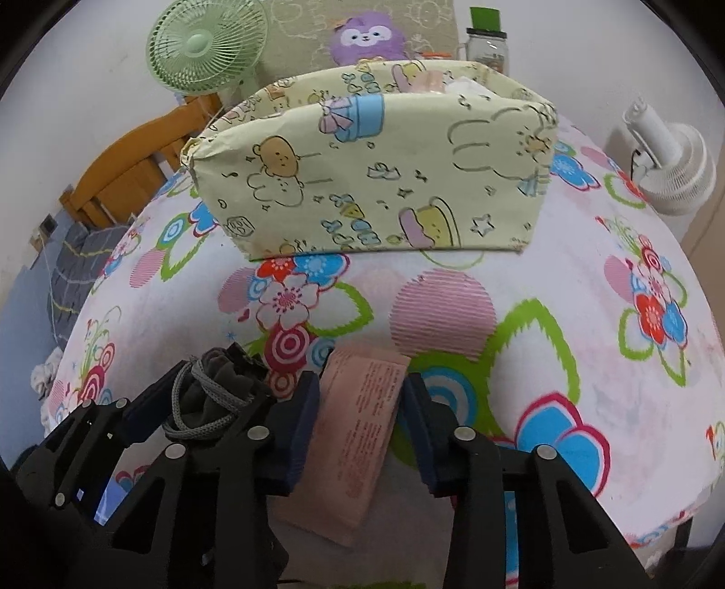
Estimate depth: the spot at pixel (328, 169).
Options: 17.5 cm | 11.9 cm | 25.7 cm
-> 11.9 cm
Estimate depth: the flowered bench seen at (567, 317).
Options: 6.8 cm | 3.6 cm | 12.6 cm | 23.6 cm
-> 12.6 cm
Estimate depth: the flat pink paper packet seen at (358, 435).
Options: 10.6 cm | 19.3 cm
-> 10.6 cm
Estimate depth: the spot at pixel (318, 363).
Options: 9.7 cm | 14.0 cm | 6.8 cm
-> 14.0 cm
Estimate depth: the spot at pixel (485, 131).
Options: 5.0 cm | 9.2 cm
-> 9.2 cm
Estimate depth: the spot at pixel (166, 419).
Options: 10.6 cm | 6.5 cm | 4.0 cm
-> 10.6 cm
